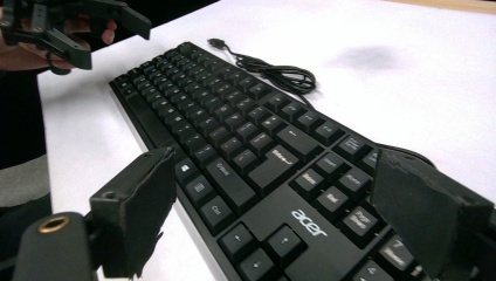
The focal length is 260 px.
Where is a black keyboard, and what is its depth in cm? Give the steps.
Pixel: (274, 165)
Edges: (195, 224), (351, 130)
Apparent size = √((351 − 195)² + (224 − 130)²) = 182 px
Physical size ≈ 12.7 cm
Distance from the camera = focal length × physical size ÷ apparent size = 260 × 12.7 ÷ 182 = 18.1 cm
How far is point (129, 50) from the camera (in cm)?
44.9
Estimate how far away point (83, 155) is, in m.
0.26
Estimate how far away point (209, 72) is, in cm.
29.2
